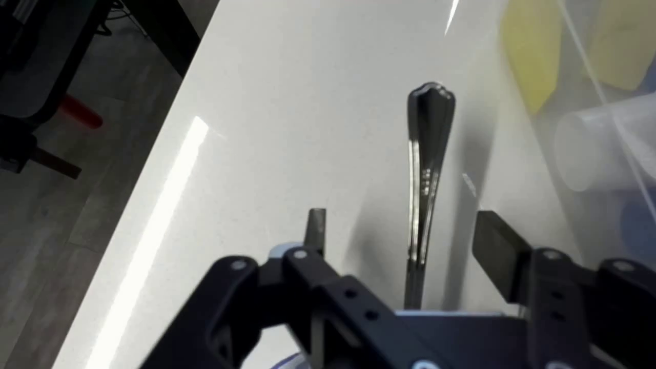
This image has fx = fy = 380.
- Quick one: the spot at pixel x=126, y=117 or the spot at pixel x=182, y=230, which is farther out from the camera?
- the spot at pixel x=126, y=117
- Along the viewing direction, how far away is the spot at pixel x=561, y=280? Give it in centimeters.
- 10.2 centimetres
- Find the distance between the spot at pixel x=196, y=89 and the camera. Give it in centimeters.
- 22.0 centimetres
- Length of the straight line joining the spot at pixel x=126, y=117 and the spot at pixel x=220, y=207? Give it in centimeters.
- 117.3 centimetres
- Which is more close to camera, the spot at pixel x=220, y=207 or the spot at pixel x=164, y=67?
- the spot at pixel x=220, y=207
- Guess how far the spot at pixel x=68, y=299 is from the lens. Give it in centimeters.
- 104.8 centimetres
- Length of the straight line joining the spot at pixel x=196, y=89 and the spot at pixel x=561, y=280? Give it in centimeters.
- 20.2 centimetres
